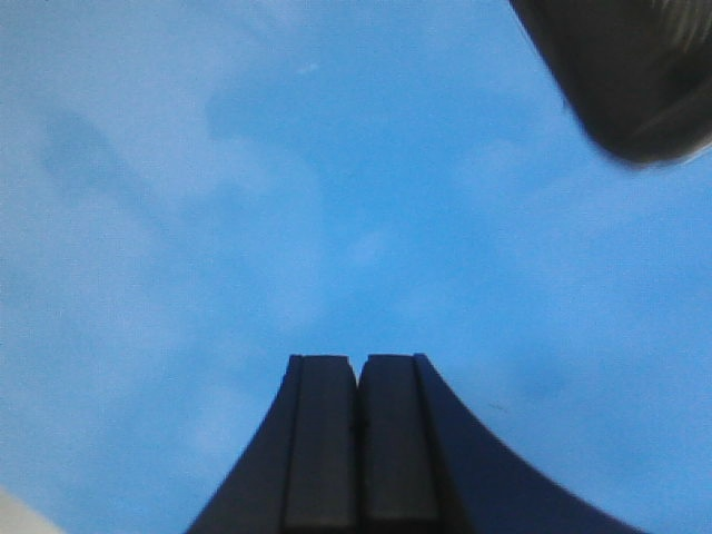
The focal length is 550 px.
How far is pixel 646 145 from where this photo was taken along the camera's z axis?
220 millimetres

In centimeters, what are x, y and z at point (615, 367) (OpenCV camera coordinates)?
(9.7, 4.4, 20.7)

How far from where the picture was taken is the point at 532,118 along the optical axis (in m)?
0.220

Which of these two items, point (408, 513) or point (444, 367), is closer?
point (408, 513)

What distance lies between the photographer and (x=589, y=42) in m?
0.214

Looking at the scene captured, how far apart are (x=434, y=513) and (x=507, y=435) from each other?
16.0cm

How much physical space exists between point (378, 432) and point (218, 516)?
2.9cm

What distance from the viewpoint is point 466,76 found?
0.212 metres

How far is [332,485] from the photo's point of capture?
3.05 inches

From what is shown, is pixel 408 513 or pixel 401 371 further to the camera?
pixel 401 371

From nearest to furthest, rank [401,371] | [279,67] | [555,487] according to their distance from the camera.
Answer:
[555,487] < [401,371] < [279,67]

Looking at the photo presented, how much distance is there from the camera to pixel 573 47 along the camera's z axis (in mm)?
215

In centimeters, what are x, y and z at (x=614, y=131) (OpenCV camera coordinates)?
(10.4, -4.7, 22.2)

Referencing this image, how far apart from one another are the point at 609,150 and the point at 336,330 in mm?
131

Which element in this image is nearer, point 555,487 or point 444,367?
point 555,487

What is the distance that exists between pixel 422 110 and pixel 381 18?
0.036 metres

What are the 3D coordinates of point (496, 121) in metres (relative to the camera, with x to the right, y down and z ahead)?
(0.055, -0.050, 0.217)

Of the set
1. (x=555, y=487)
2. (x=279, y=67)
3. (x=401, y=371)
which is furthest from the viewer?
(x=279, y=67)

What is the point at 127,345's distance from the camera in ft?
0.745

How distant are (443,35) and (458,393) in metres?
0.139

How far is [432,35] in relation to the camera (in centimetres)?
20.6

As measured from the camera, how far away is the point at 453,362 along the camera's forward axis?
0.708ft

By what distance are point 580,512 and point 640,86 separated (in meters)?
0.197
